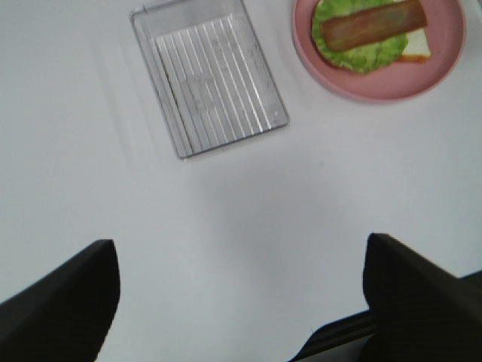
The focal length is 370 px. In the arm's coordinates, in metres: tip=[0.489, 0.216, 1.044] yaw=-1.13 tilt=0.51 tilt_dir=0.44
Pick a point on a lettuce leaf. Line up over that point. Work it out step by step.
Lettuce leaf: pixel (367, 58)
Going straight down, the gripper lands at: (232, 232)
Offset right in the image ≈ 0.158 m
Offset up in the image ≈ 0.208 m
Image right, in the arm's axes = (cos(yaw), sin(yaw)) = (cos(-1.13), sin(-1.13)) = (0.427, -0.904)
Image up, in the arm's axes = (-sin(yaw), cos(yaw)) = (0.904, 0.427)
Move = offset right × image right + offset up × image up = 0.158 × (0.427, -0.904) + 0.208 × (0.904, 0.427) = (0.255, -0.054) m
Goal = tip + move = (0.489, 0.216) + (0.255, -0.054) = (0.744, 0.162) m
Length of the move = √(0.255² + (-0.054)²) = 0.261 m
Lined up before the move (within 0.02 m)? 0.261 ≥ 0.02, so no
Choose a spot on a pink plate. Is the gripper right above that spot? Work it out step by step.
Pink plate: pixel (401, 81)
Going straight down, the gripper lands at: (232, 232)
Offset right in the image ≈ 0.206 m
Offset up in the image ≈ 0.188 m
Image right, in the arm's axes = (cos(yaw), sin(yaw)) = (cos(-1.13), sin(-1.13)) = (0.427, -0.904)
Image up, in the arm's axes = (-sin(yaw), cos(yaw)) = (0.904, 0.427)
Move = offset right × image right + offset up × image up = 0.206 × (0.427, -0.904) + 0.188 × (0.904, 0.427) = (0.258, -0.106) m
Goal = tip + move = (0.489, 0.216) + (0.258, -0.106) = (0.747, 0.110) m
Length of the move = √(0.258² + (-0.106)²) = 0.279 m
Lined up (within 0.02 m)? 0.279 ≥ 0.02, so no
